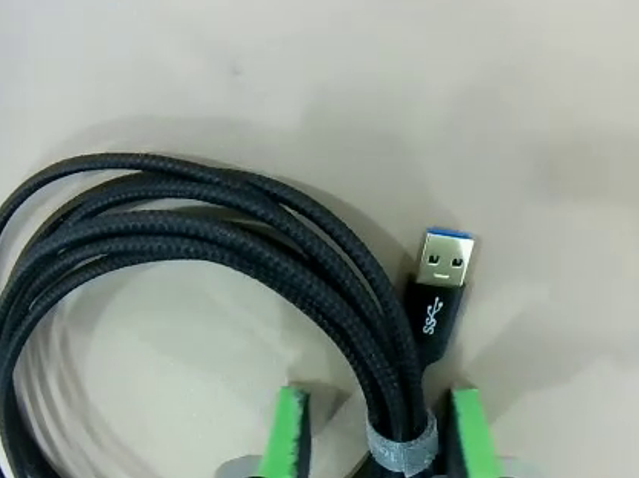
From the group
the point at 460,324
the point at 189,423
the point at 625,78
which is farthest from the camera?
the point at 189,423

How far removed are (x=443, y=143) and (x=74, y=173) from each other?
0.302 ft

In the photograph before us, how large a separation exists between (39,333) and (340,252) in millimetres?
102

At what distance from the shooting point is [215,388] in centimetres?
15.3

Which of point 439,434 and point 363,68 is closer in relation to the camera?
point 363,68

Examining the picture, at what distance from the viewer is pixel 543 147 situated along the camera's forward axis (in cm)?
11.9

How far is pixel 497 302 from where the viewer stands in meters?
0.132

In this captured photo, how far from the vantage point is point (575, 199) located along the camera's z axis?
0.398 feet

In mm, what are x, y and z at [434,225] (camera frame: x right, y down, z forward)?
(27, -3, 129)

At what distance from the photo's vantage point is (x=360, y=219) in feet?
0.431

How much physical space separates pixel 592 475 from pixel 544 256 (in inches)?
3.00

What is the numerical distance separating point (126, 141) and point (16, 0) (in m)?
0.055

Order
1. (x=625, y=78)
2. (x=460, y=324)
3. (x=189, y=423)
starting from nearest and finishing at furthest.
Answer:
1. (x=625, y=78)
2. (x=460, y=324)
3. (x=189, y=423)

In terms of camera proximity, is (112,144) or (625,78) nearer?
(625,78)

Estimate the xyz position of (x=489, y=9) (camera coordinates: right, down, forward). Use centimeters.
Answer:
(3.7, -5.2, 11.2)

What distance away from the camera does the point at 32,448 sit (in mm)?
169

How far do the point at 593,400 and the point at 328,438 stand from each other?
0.254 feet

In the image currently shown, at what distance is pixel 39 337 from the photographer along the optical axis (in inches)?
6.23

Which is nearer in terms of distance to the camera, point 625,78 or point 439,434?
point 625,78

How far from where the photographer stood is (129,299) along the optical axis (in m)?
0.148

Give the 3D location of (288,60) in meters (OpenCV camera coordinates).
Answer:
(-0.007, -0.041, 0.122)

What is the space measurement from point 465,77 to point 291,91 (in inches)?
1.55

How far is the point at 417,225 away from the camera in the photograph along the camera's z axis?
0.130 m
